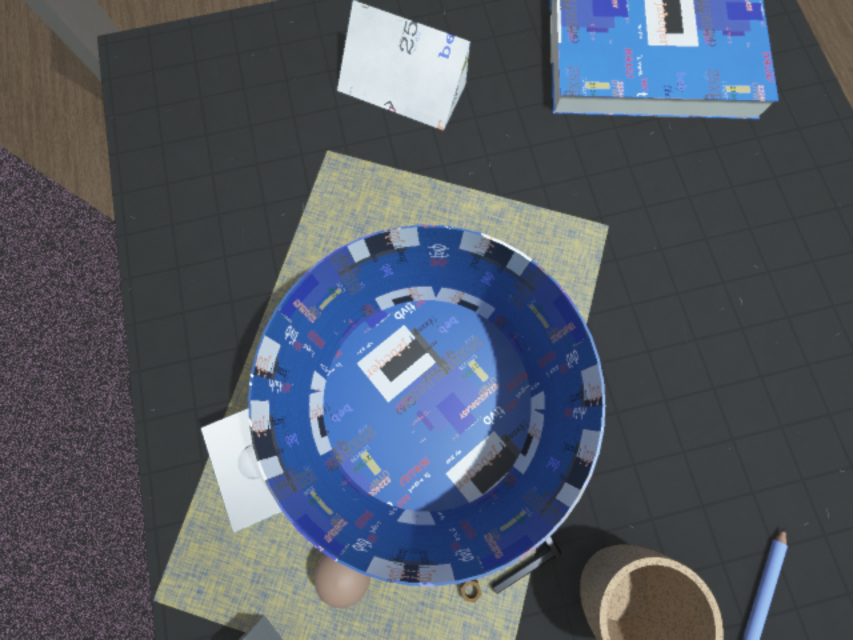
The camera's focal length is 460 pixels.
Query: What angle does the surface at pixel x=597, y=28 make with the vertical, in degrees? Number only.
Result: 90
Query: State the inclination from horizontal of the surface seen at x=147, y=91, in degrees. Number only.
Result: 0
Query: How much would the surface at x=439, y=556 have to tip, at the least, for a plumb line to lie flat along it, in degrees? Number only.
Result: 7
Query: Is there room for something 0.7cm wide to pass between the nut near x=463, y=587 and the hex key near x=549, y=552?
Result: yes
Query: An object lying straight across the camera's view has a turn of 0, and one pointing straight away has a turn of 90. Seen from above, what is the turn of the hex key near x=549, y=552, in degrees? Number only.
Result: 30
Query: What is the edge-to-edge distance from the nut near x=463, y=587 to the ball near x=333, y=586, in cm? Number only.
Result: 7.7
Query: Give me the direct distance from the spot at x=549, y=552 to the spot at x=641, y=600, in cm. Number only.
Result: 8.7
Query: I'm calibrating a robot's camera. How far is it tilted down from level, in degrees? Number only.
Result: 77
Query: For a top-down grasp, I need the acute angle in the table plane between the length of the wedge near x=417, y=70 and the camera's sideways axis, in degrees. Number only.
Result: 23
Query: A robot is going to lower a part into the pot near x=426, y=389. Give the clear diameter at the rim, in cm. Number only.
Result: 23.4
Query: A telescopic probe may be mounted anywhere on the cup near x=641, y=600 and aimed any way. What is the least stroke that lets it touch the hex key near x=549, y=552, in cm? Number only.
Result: 2.1
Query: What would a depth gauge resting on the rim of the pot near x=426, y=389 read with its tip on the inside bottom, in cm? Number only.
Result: 12.9
